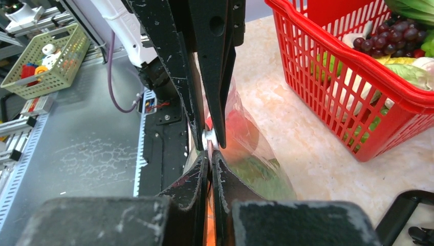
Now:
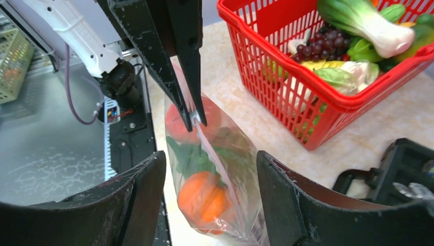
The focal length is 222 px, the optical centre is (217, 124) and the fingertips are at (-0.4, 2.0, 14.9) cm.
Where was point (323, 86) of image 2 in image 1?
[390, 78]
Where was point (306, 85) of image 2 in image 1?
[365, 79]
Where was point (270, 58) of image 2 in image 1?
[322, 49]
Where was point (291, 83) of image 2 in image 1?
[345, 78]
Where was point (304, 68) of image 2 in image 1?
[365, 57]
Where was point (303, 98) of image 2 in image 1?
[359, 96]
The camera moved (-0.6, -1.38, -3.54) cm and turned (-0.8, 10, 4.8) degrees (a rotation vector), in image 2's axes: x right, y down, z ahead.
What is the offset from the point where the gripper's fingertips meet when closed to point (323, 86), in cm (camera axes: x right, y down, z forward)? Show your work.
Same point in image 1: (390, 78)
Lens distortion: small
With the camera's turn undone = (390, 78) rotated by (0.8, -10, -4.8) degrees = (331, 68)
Shift in y = 68 - 86 = -18 px
Pixels from centre = 68 - 124 = -56 px
Depth = (focal length * move down - pixels from centre * move ahead) / shift = (222 * (-1.38) - (-56) * (-3.54)) / (-18) = (-306.36 - 198.24) / (-18) = -504.6 / (-18) = 28.0 cm
Right of the camera = (x - centre x) * depth / focal length = (323 - 217) * 28.0 / 222 = 13.4 cm
Down from the camera = (y - centre y) * depth / focal length = (86 - 124) * 28.0 / 222 = -4.8 cm
From the fingertips = (right, down, depth) - fingertips = (13.4, -4.8, 28.0) - (-0.4, 2.0, 14.9) = (13.8, -6.8, 13.1) cm
Would closing now pinch that exact spot? no
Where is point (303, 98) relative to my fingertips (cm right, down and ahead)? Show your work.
Same point in image 1: (359, 96)
Lens distortion: small
With the camera's turn undone = (359, 96) rotated by (0.8, -10, -4.8) degrees = (307, 86)
Shift in y = 86 - 98 = -12 px
Pixels from centre = 86 - 124 = -38 px
Depth = (focal length * move down - pixels from centre * move ahead) / shift = (222 * (-1.38) - (-38) * (-3.54)) / (-12) = (-306.36 - 134.52) / (-12) = -440.88 / (-12) = 36.7 cm
Right of the camera = (x - centre x) * depth / focal length = (303 - 217) * 36.7 / 222 = 14.2 cm
Down from the camera = (y - centre y) * depth / focal length = (98 - 124) * 36.7 / 222 = -4.3 cm
From the fingertips = (right, down, depth) - fingertips = (14.2, -4.3, 36.7) - (-0.4, 2.0, 14.9) = (14.6, -6.3, 21.8) cm
Would closing now pinch that exact spot? no
